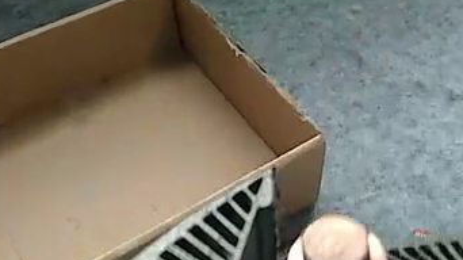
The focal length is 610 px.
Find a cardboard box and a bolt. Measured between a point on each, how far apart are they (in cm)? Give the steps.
Cardboard box: pixel (84, 133), depth ≈ 34.6 cm
Bolt: pixel (336, 256), depth ≈ 12.6 cm
Offset across the image ≈ 13.4 cm
Depth offset = 34.6 - 12.6 = 22.0 cm
Distance = sqrt(offset across the image^2 + depth offset^2) = sqrt(13.4^2 + 22.0^2) = 25.8 cm
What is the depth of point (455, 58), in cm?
40.2
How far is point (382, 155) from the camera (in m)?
0.345
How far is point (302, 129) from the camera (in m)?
0.303
